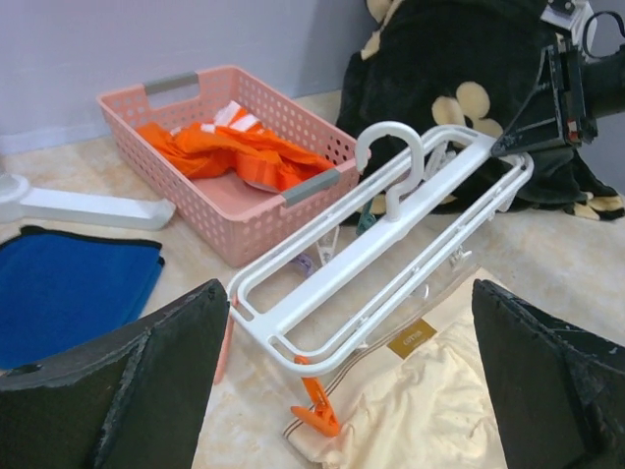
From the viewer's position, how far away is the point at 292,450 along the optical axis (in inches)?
13.60

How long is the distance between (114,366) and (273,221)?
0.375 m

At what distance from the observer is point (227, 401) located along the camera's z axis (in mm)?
371

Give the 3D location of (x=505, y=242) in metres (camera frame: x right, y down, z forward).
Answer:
(0.262, 0.011, 0.555)

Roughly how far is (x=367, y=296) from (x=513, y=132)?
0.240m

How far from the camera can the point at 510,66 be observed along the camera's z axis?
518 millimetres

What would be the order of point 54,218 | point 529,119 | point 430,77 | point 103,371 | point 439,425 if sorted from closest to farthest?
point 103,371
point 439,425
point 529,119
point 54,218
point 430,77

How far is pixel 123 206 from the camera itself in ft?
1.637

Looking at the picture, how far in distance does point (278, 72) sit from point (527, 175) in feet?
1.602

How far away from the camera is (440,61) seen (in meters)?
0.534

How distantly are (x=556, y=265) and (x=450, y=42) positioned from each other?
1.055ft

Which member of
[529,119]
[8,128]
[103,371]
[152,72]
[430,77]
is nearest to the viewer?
[103,371]

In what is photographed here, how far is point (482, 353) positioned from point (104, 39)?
0.636 m

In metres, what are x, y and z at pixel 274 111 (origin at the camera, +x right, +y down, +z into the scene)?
(-0.053, -0.177, 0.619)

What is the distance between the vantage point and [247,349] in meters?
0.408

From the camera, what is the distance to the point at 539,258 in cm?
53.8

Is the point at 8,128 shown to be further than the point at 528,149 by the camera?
Yes

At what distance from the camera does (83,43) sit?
0.576m

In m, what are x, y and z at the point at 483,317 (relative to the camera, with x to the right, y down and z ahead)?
(0.055, 0.026, 0.131)

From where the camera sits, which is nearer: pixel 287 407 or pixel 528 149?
pixel 287 407

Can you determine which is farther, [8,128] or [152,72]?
[152,72]

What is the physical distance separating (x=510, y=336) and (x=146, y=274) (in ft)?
1.276

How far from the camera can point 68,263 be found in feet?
1.433
